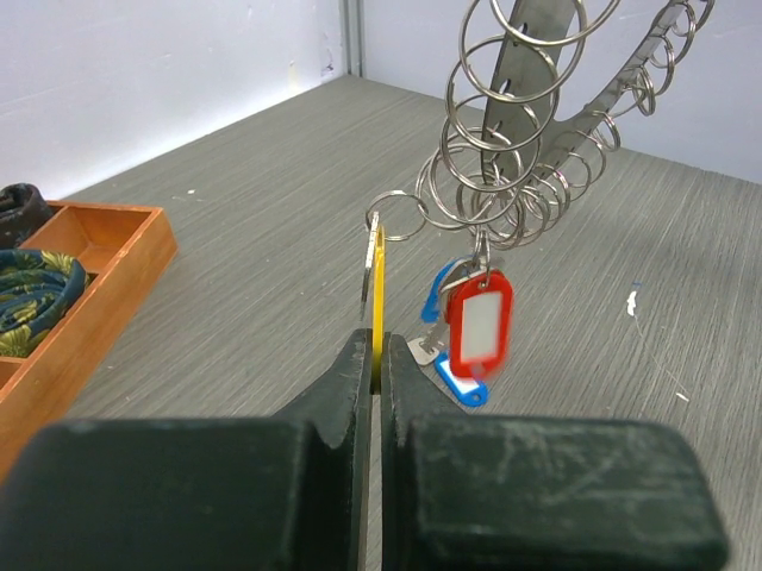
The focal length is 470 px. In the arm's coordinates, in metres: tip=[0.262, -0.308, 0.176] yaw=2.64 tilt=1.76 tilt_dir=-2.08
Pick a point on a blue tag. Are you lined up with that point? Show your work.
Blue tag: at (469, 391)
Going straight down, the gripper lands at: (385, 543)
Error right in the picture: about 0.059 m
Error up in the picture: about 0.095 m
Picture right, in the arm's axes = (cos(yaw), sin(yaw)) = (cos(2.64), sin(2.64)) = (-0.877, 0.481)
Picture up, in the arm's axes = (-sin(yaw), cos(yaw)) = (-0.481, -0.877)
Move = error right * picture right + error up * picture up = 0.059 * (-0.877, 0.481) + 0.095 * (-0.481, -0.877) = (-0.097, -0.055) m
Target = tip + move = (0.262, -0.308) + (-0.097, -0.055) = (0.165, -0.363) m
Distance to move = sqrt((-0.097)^2 + (-0.055)^2) = 0.112 m
Lined up (within 0.02 m)? 0.112 >= 0.02, so no
